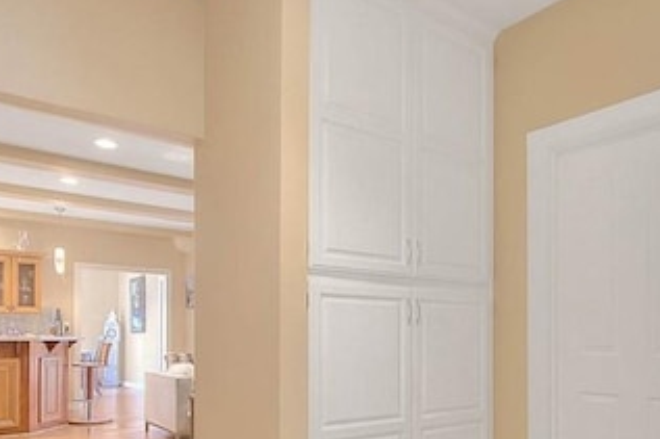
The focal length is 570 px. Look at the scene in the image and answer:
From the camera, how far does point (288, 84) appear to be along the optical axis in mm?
2495

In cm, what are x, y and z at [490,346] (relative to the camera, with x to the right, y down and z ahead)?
(94, 74, 318)

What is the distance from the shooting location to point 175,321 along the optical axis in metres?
10.1

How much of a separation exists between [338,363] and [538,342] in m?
1.17

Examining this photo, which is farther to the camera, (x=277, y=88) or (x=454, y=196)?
(x=454, y=196)

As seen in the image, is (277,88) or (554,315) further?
(554,315)

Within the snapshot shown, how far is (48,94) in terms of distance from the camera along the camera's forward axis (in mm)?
2699

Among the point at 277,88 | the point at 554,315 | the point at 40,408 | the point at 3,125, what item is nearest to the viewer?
the point at 277,88

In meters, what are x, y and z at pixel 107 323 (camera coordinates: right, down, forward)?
(-4.75, 2.30, 12.47)

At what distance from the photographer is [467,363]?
10.0 ft

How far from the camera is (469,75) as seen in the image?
3344 mm

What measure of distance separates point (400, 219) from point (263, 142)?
0.79m

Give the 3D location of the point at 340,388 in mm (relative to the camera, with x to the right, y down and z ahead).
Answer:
(54, 776, 2533)

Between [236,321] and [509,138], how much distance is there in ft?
6.13

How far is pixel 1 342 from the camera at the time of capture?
6.58m

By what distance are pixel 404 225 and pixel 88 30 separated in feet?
5.73

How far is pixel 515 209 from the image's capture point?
3.21 metres

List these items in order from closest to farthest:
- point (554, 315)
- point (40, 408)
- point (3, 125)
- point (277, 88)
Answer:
point (277, 88), point (554, 315), point (3, 125), point (40, 408)

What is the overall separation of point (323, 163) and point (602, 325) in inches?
63.8

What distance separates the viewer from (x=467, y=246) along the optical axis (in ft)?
10.4

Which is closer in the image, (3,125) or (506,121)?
(506,121)

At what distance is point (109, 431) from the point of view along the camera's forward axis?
6.67 metres

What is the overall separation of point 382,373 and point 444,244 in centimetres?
80
